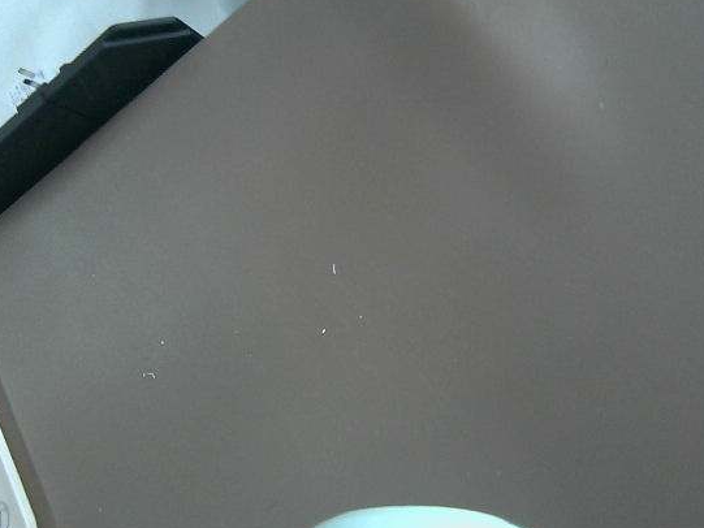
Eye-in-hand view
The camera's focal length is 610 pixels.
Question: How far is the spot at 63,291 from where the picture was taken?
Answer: about 55.1 centimetres

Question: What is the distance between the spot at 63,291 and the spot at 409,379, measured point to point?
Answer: about 33.4 centimetres

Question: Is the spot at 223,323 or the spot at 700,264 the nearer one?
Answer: the spot at 700,264

